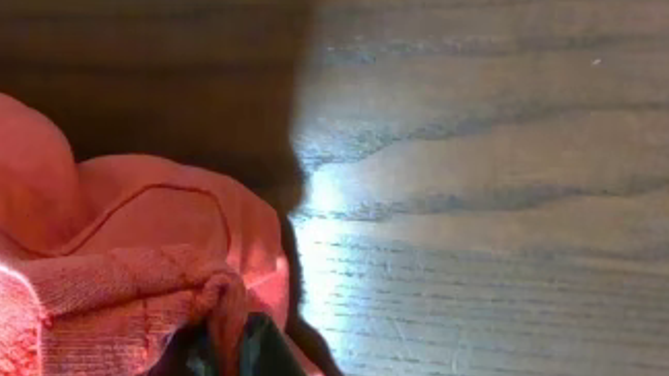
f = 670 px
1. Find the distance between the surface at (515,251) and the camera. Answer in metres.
About 0.215 metres.
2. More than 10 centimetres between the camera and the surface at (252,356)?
No.
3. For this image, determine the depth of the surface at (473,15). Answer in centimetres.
The depth is 18.8 centimetres.
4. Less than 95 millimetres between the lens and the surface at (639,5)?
No.
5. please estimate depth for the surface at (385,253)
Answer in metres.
0.221 metres.
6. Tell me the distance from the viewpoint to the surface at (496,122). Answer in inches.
Close to 7.9 inches.
